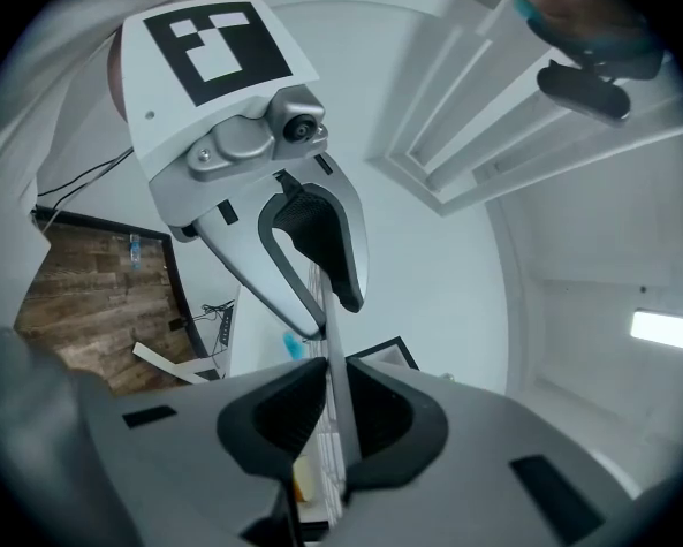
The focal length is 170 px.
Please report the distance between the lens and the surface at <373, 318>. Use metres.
Approximately 1.176 m

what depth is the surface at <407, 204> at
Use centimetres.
Approximately 124.0 cm

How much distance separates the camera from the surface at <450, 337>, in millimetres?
Approximately 1322 mm

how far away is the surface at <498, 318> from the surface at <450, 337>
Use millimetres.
Approximately 741 mm

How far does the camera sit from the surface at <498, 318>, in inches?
Approximately 57.9 in

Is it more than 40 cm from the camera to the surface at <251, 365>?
Yes

